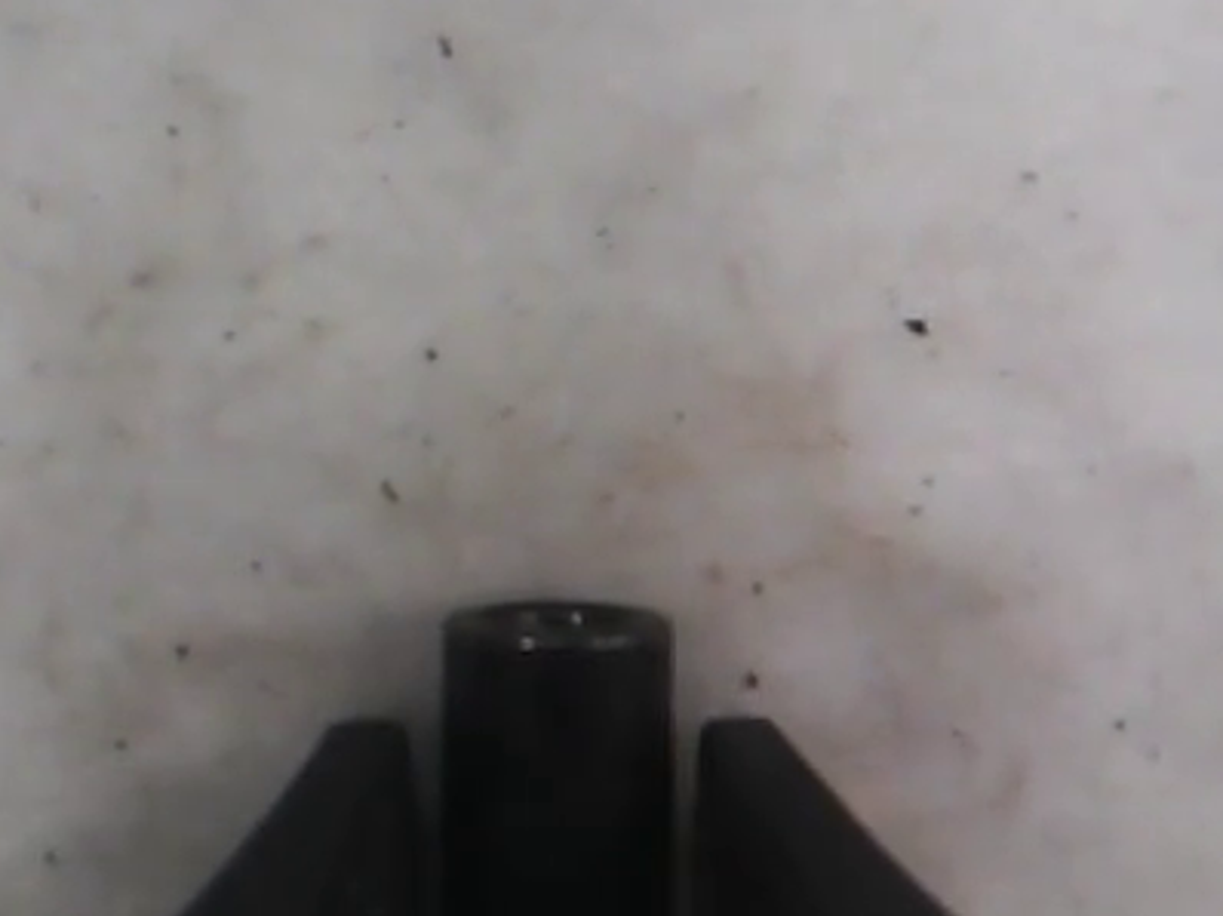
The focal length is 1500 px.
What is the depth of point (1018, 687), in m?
0.12
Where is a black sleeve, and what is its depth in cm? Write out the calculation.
Pixel: (554, 840)
Opposite edges: (437, 851), (674, 851)
Span in the image = 674 - 437 = 237 px
Actual span ≈ 1.7 cm
Depth = focal length * actual span / span in the image = 1500 * 1.7 / 237 = 10.8 cm
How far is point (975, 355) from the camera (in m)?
0.12
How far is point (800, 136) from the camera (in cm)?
12.0
